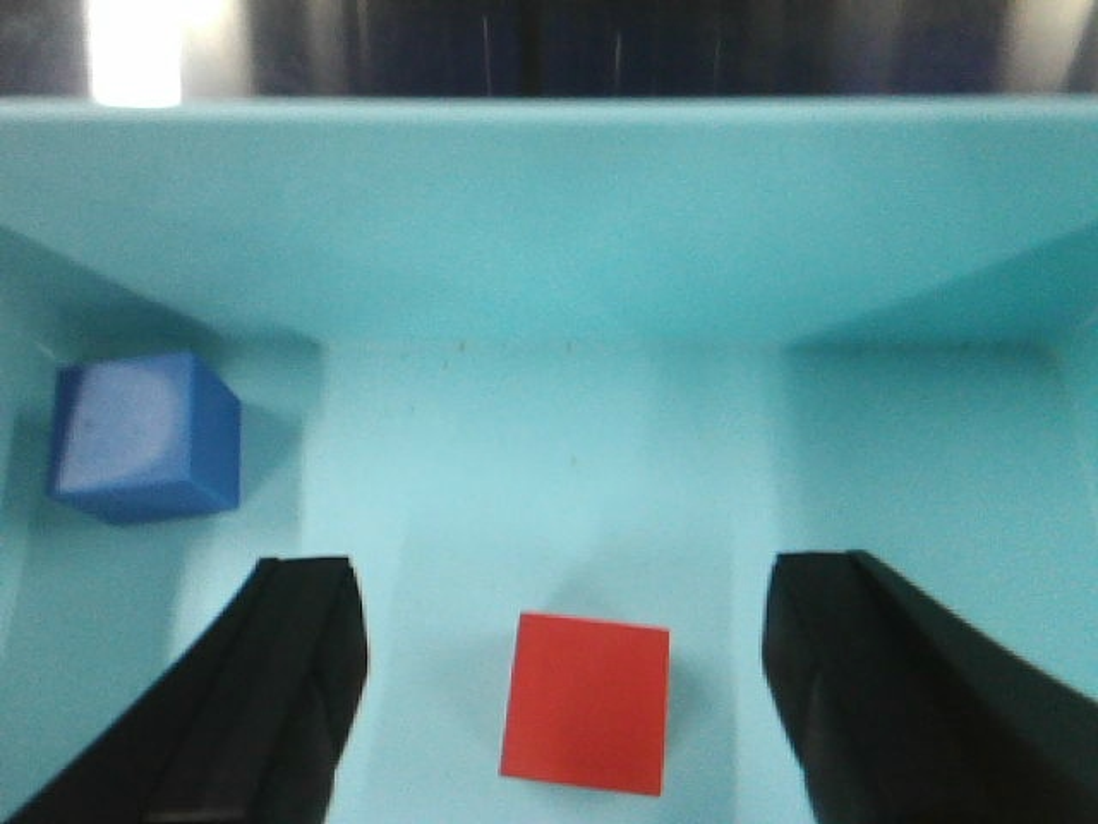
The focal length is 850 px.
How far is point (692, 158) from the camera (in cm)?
18.5
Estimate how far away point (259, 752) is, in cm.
8.0
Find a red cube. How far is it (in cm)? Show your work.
Location: (589, 678)
Opposite edges: (511, 693), (666, 712)
Size in pixels = sqrt((666 - 511)^2 + (712 - 693)^2) = 156 px
Physical size ≈ 3.5 cm
Depth = focal length * physical size / size in pixels = 850 * 3.5 / 156 = 19.1 cm
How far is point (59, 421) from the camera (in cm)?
21.5
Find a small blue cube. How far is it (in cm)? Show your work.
Location: (146, 428)
Opposite edges: (144, 357), (144, 521)
Size in pixels = 521 - 357 = 164 px
Physical size ≈ 4.5 cm
Depth = focal length * physical size / size in pixels = 850 * 4.5 / 164 = 23.3 cm
